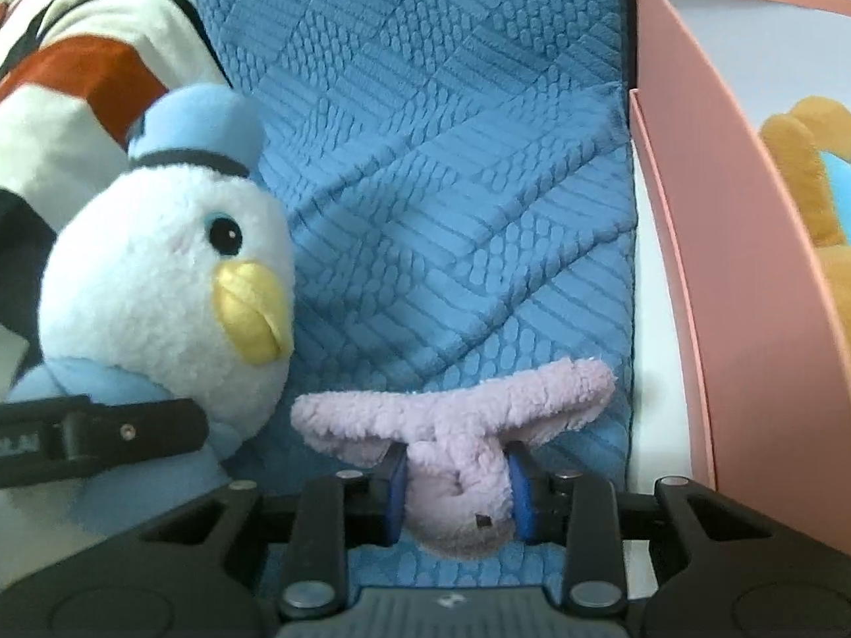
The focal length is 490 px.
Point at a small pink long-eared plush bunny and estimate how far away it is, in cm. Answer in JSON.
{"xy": [458, 492], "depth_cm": 11.8}
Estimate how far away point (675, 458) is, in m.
0.193
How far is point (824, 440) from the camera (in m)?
0.081
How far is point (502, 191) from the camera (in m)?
0.280
